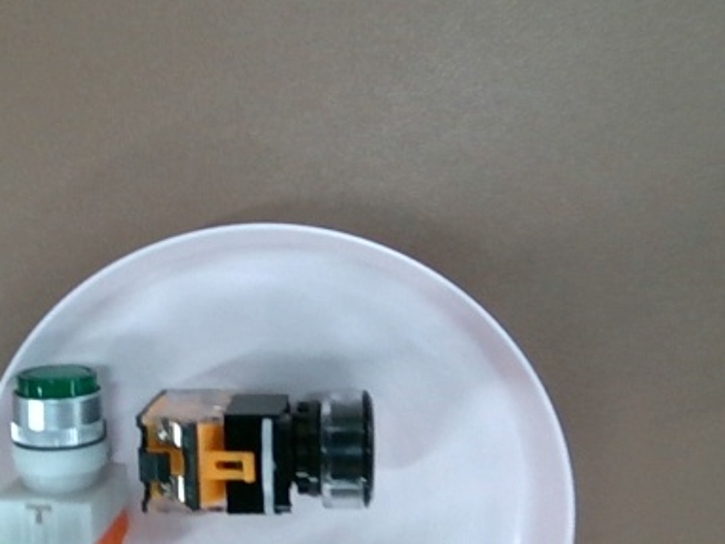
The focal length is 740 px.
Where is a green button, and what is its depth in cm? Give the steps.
Location: (67, 380)
Edges: (18, 381), (97, 381)
Apparent size = 97 - 18 = 79 px
Real size ≈ 2.2 cm
Depth = focal length · real size / apparent size = 740 · 2.2 / 79 = 20.6 cm
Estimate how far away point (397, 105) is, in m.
0.220
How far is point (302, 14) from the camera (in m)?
0.216
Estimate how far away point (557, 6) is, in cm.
21.2
